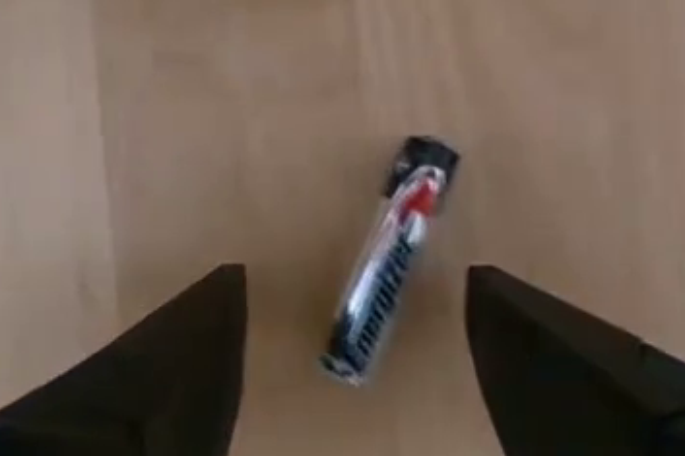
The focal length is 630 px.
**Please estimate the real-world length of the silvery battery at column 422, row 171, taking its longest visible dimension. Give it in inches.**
1.8

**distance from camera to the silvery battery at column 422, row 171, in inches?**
4.4

